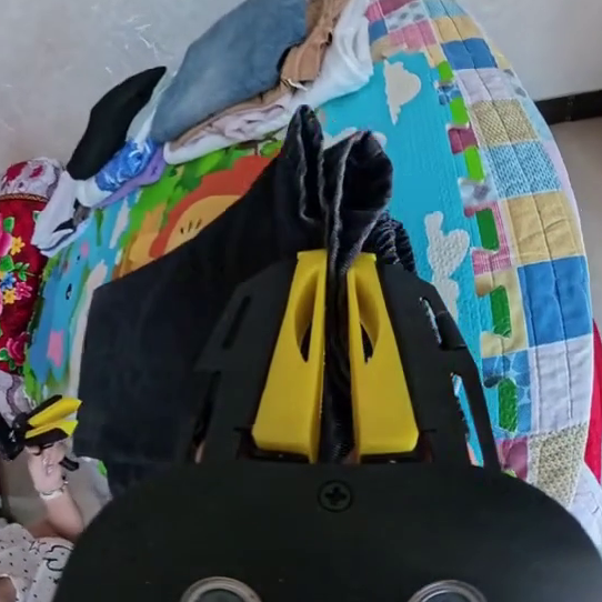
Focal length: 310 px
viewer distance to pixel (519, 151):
0.315 m
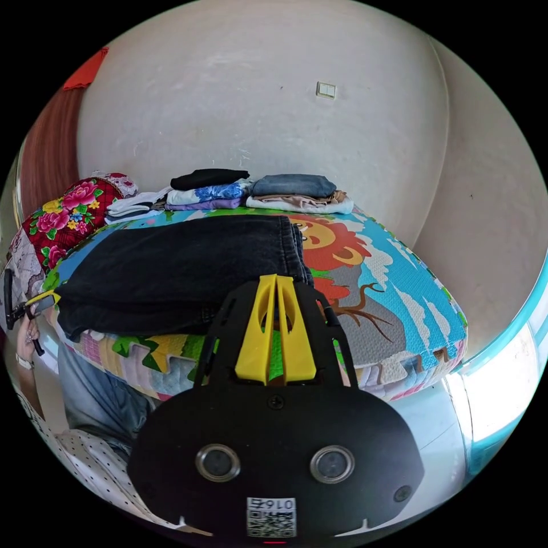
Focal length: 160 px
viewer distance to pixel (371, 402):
0.042 m
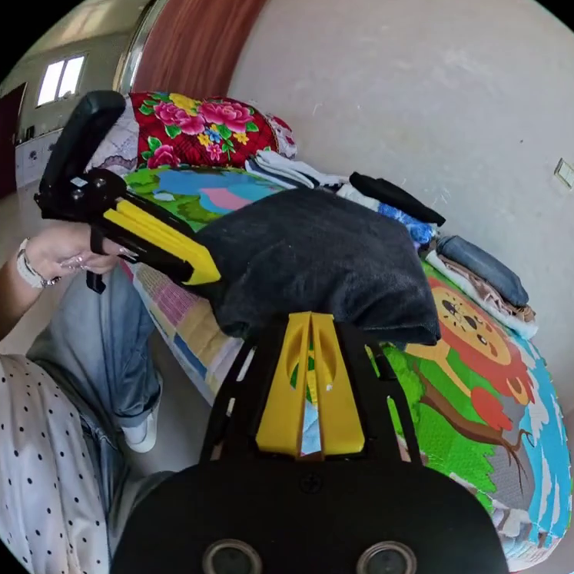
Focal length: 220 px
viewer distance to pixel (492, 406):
0.233 m
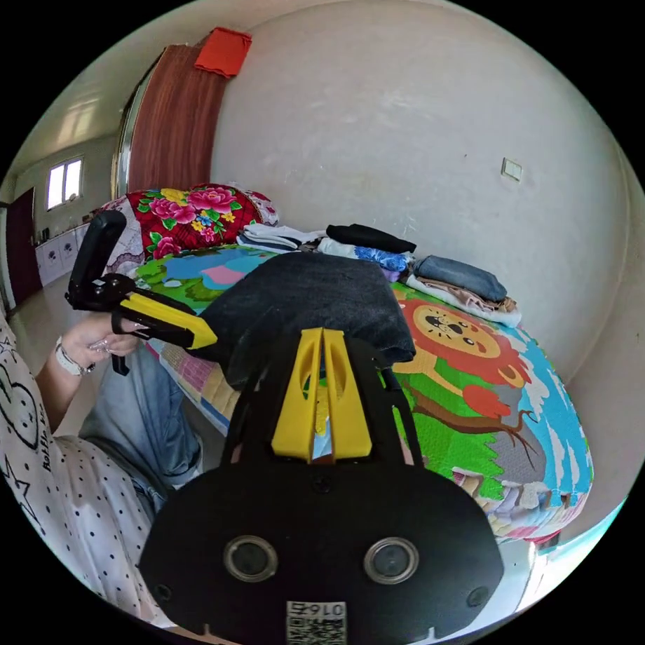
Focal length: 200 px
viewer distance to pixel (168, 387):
0.526 m
